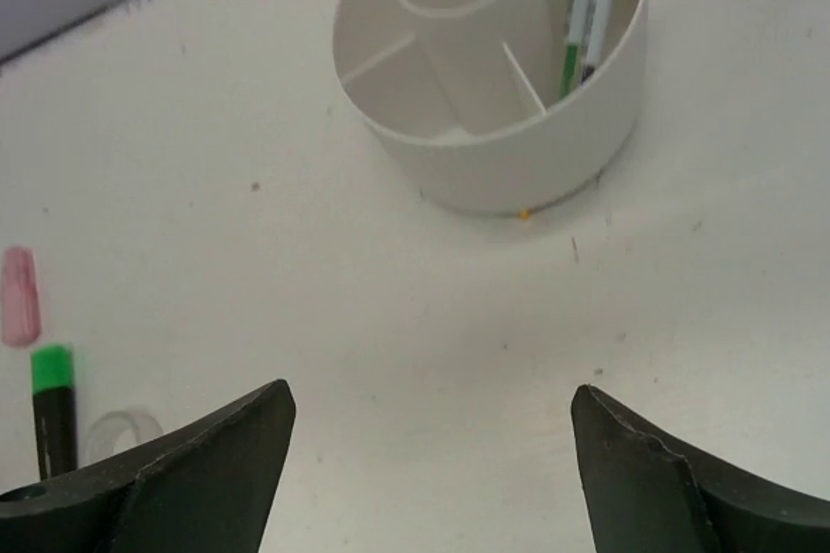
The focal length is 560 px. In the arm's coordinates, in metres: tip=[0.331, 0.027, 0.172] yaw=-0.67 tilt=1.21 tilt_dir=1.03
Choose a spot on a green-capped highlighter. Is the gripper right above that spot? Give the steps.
Green-capped highlighter: pixel (51, 361)
Spot straight below the gripper: (538, 450)
Offset right in the picture ≈ -0.342 m
Offset up in the picture ≈ 0.067 m
Picture right, in the arm's axes = (cos(yaw), sin(yaw)) = (cos(-0.67), sin(-0.67)) = (0.784, -0.621)
Picture up, in the arm's axes = (-sin(yaw), cos(yaw)) = (0.621, 0.784)
Move = offset right * picture right + offset up * picture up = -0.342 * (0.784, -0.621) + 0.067 * (0.621, 0.784) = (-0.227, 0.265) m
Goal = tip + move = (0.331, 0.027) + (-0.227, 0.265) = (0.104, 0.292) m
Length of the move = sqrt((-0.227)^2 + 0.265^2) = 0.349 m
Lined up (within 0.02 m)? 0.349 >= 0.02, so no
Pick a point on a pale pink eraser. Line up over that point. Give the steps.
Pale pink eraser: pixel (20, 306)
Spot straight below the gripper: (538, 450)
Offset right in the picture ≈ -0.388 m
Offset up in the picture ≈ 0.115 m
Picture right, in the arm's axes = (cos(yaw), sin(yaw)) = (cos(-0.67), sin(-0.67)) = (0.784, -0.621)
Picture up, in the arm's axes = (-sin(yaw), cos(yaw)) = (0.621, 0.784)
Move = offset right * picture right + offset up * picture up = -0.388 * (0.784, -0.621) + 0.115 * (0.621, 0.784) = (-0.233, 0.331) m
Goal = tip + move = (0.331, 0.027) + (-0.233, 0.331) = (0.098, 0.358) m
Length of the move = sqrt((-0.233)^2 + 0.331^2) = 0.405 m
Already lined up (within 0.02 m)? 0.405 >= 0.02, so no
